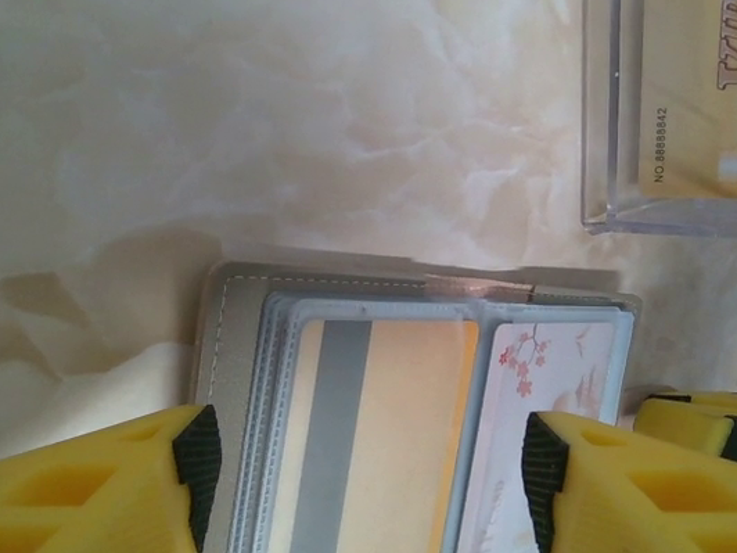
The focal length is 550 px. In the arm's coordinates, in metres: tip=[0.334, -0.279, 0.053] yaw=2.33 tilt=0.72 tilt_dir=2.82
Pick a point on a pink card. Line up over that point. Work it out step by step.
Pink card: pixel (547, 366)
Spot straight below the gripper: (280, 375)
Gap right in the image: about 0.086 m
Gap up in the image: about -0.015 m
Image right, in the arm's axes = (cos(yaw), sin(yaw)) = (cos(2.33), sin(2.33)) = (-0.688, 0.725)
Image up, in the arm's axes = (-sin(yaw), cos(yaw)) = (-0.725, -0.688)
Move = gap right * image right + gap up * image up = 0.086 * (-0.688, 0.725) + (-0.015) * (-0.725, -0.688) = (-0.048, 0.073) m
Goal = tip + move = (0.334, -0.279) + (-0.048, 0.073) = (0.286, -0.206) m
Distance to move = sqrt((-0.048)^2 + 0.073^2) = 0.087 m
Lined up already (within 0.02 m)? 0.087 >= 0.02, so no
